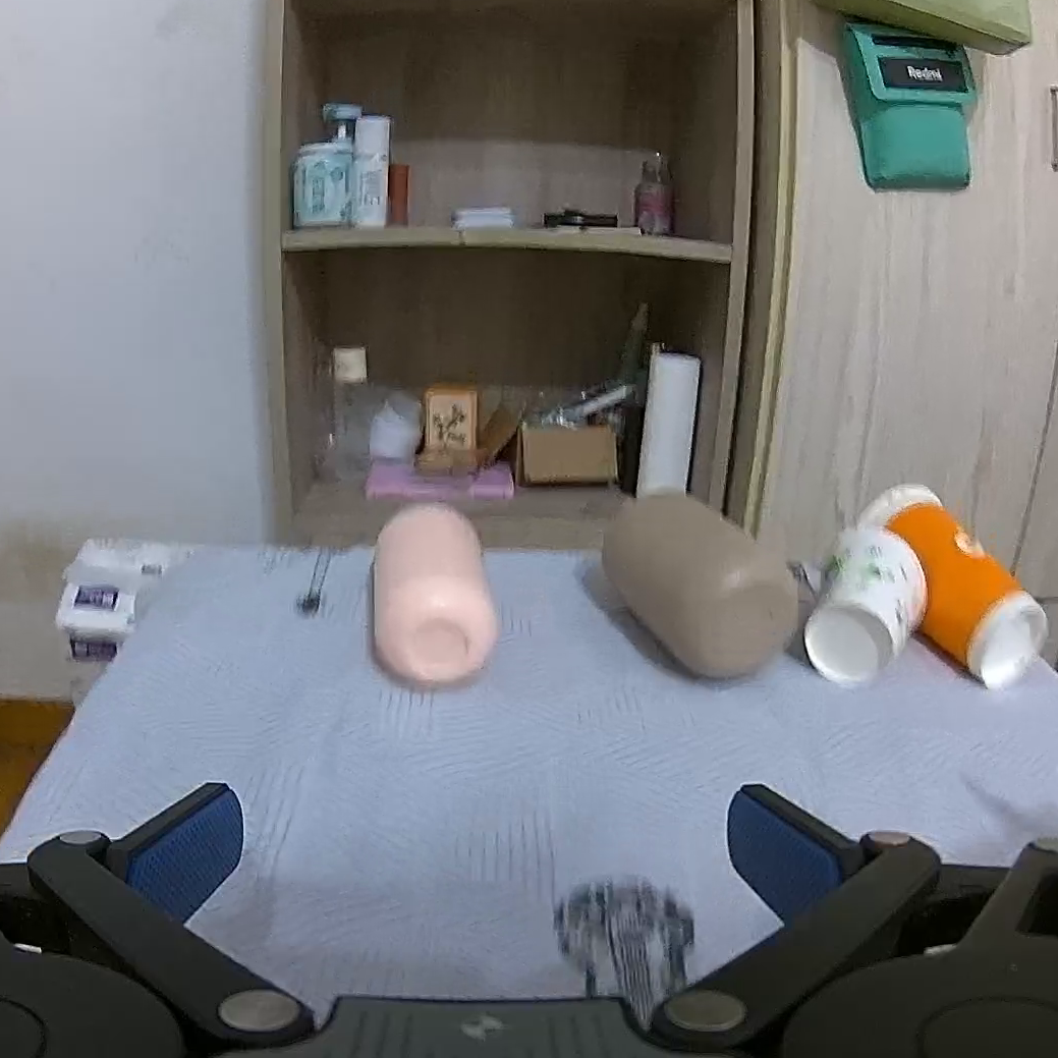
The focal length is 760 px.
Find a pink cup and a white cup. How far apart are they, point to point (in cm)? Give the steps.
Pink cup: pixel (436, 630), depth ≈ 35.9 cm
White cup: pixel (872, 603), depth ≈ 37.2 cm
Difference across the image ≈ 23.3 cm
Depth difference = 37.2 − 35.9 = 1.3 cm
Straight-line distance = √(difference across the image² + depth difference²) = √(23.3² + 1.3²) = 23.3 cm
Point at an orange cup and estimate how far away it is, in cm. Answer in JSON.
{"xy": [985, 621], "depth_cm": 37.6}
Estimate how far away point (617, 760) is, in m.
0.34
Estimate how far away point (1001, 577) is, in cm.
38.9
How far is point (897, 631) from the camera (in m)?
0.37
